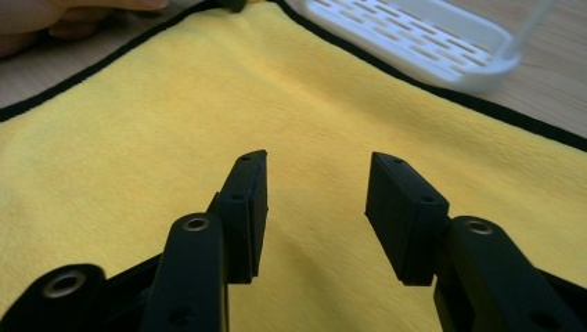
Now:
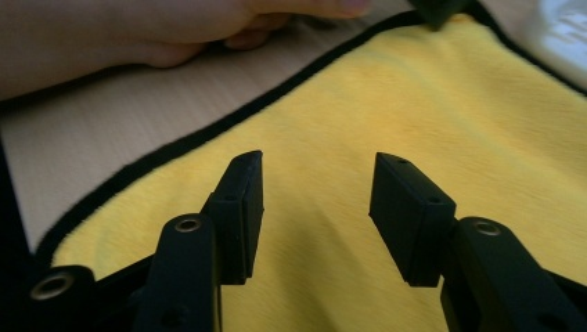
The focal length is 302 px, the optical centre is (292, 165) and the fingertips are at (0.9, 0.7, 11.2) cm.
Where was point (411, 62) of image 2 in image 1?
[215, 34]
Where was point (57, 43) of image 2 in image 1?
out of view
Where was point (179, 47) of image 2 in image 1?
[3, 39]
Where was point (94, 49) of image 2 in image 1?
out of view
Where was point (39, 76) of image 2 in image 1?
out of view
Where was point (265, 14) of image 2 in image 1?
[74, 7]
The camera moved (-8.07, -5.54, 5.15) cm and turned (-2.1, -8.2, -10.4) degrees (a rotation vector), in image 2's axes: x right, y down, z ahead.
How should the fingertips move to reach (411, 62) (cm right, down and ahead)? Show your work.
Same point in image 1: (215, 34)
Lens distortion: small
With the camera's turn undone = (215, 34) rotated by (2.1, 8.2, 10.4) degrees = (284, 16)
Parallax in x = 284 - 411 = -127 px
Pixels from centre = 284 - 292 = -8 px
Depth = (focal length * move right - pixels from centre * move ahead) / parallax = (302 * (-8.07) - (-8) * 5.15) / (-127) = (-2437.14 - (-41.2)) / (-127) = -2395.94 / (-127) = 18.9 cm
Right of the camera = (x - centre x) * depth / focal length = (411 - 292) * 18.9 / 302 = 7.4 cm
Down from the camera = (y - centre y) * depth / focal length = (62 - 165) * 18.9 / 302 = -6.4 cm
From the fingertips = (right, down, depth) - fingertips = (7.4, -6.4, 18.9) - (0.9, 0.7, 11.2) = (6.5, -7.1, 7.7) cm
Is that point where the fingertips would close? no
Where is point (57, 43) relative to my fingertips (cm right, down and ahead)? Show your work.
Same point in image 1: out of view, so can't triangulate
Estimated depth ≈ 14.7 cm
Right of the camera ≈ -11.6 cm
Down from the camera ≈ -6.0 cm
From the fingertips = (right, down, depth) - fingertips = (-11.6, -6.0, 14.7) - (0.9, 0.7, 11.2) = (-12.5, -6.7, 3.5) cm
Is that point where the fingertips would close? no
